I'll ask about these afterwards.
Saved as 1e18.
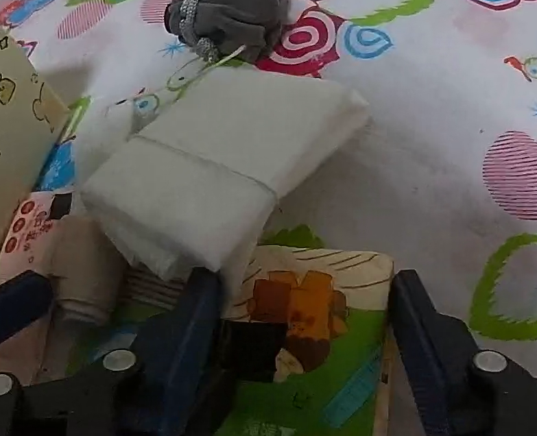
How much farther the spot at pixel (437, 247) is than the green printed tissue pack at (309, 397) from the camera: 32 mm.
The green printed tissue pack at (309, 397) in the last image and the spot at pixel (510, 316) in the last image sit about 69 mm from each other.
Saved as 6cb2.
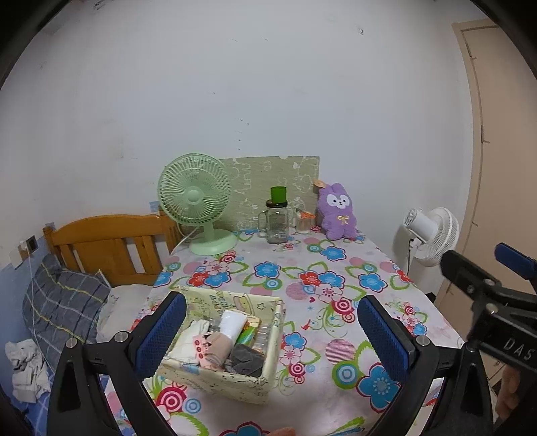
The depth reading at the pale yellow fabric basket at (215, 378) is 201 mm.
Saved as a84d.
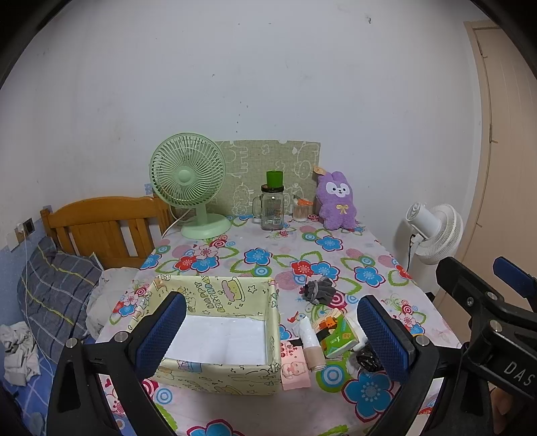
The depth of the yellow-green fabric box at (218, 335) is 308 mm.
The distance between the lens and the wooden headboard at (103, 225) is 725 mm.
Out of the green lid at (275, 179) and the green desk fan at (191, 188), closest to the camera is the green desk fan.
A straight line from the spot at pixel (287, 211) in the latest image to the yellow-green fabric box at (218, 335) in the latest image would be 587 mm long.
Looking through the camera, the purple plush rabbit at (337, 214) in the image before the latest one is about 715 mm away.
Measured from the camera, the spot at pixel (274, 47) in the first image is 204 mm away.
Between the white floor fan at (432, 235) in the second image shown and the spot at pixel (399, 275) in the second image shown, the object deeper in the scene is the white floor fan at (432, 235) in the second image shown.
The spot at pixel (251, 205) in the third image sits 796 mm from the camera.
